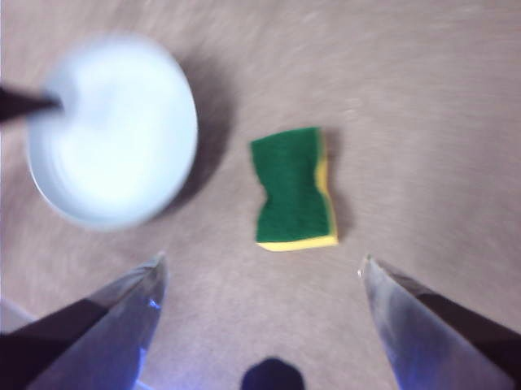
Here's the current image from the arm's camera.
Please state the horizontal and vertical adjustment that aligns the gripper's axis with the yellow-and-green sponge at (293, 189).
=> Right by 2.2 cm; down by 3.7 cm.
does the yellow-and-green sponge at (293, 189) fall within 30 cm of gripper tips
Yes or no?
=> Yes.
